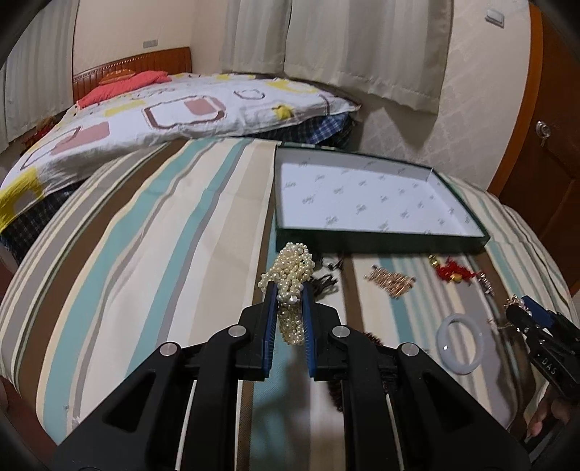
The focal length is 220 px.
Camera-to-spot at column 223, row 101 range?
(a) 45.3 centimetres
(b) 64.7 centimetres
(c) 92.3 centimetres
b
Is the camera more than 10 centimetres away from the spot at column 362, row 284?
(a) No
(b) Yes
b
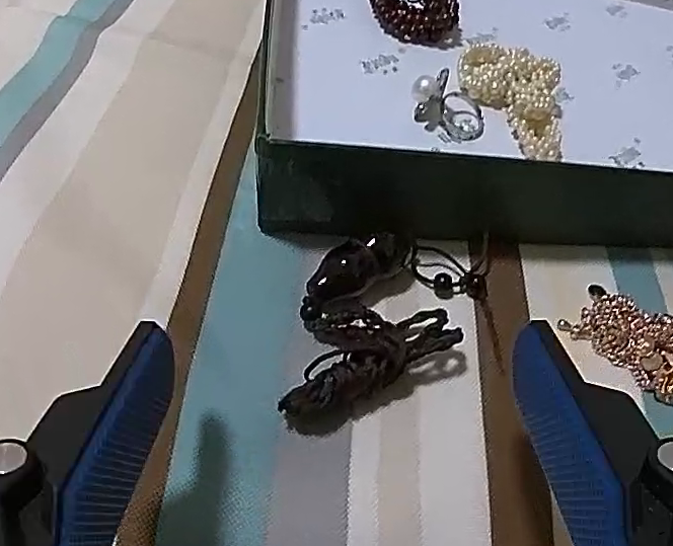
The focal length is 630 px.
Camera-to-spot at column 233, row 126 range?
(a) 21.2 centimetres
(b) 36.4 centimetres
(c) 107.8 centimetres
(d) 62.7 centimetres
a
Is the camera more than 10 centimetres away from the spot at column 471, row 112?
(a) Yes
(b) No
a
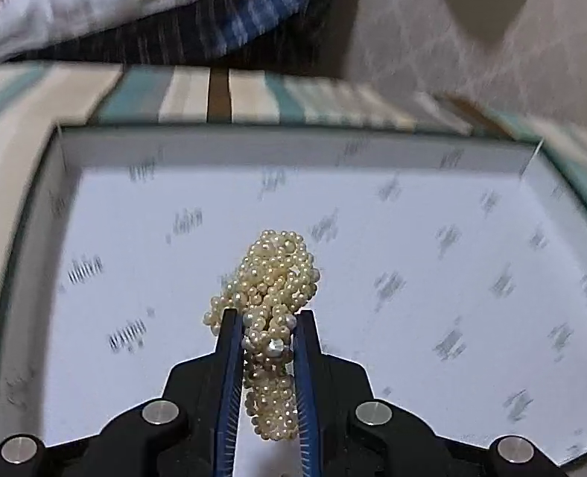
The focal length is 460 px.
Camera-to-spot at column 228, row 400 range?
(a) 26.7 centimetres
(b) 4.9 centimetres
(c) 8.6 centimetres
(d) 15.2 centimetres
c
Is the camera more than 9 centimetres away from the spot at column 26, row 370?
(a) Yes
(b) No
a
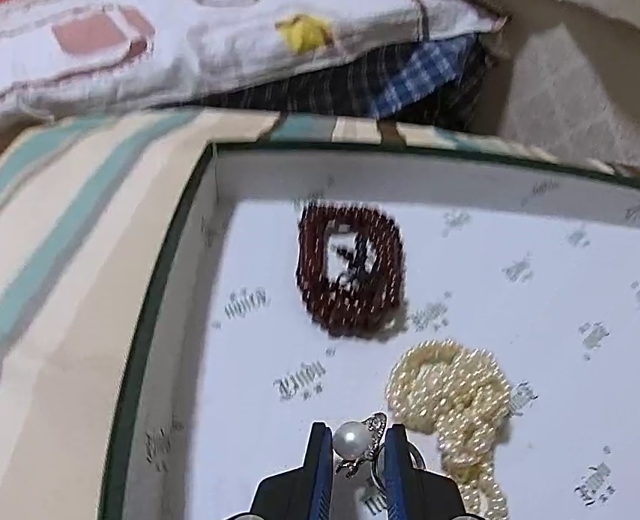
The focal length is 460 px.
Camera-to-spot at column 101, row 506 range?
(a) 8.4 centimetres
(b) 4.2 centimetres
a
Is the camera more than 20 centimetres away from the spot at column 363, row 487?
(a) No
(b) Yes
a
